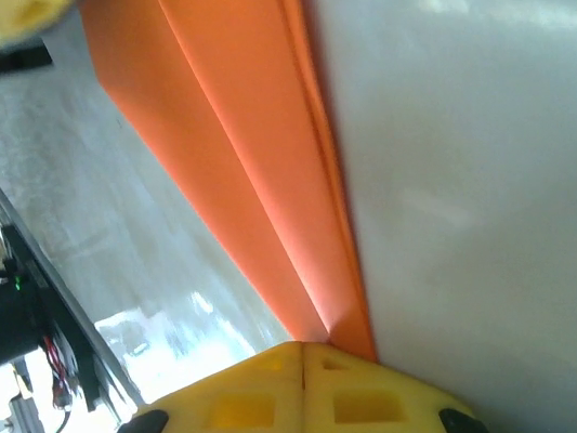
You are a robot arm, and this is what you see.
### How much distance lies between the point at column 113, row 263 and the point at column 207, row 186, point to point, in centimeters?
10.8 cm

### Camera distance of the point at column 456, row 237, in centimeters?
6.0 cm

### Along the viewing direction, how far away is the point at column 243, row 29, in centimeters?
7.8 cm

